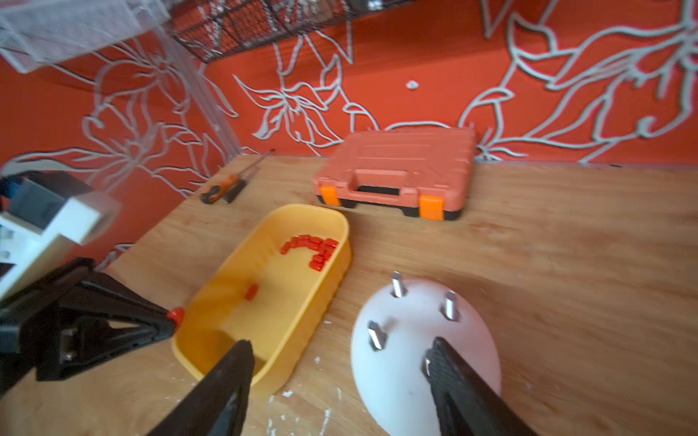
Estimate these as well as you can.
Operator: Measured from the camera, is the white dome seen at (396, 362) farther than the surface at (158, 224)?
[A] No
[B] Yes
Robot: A
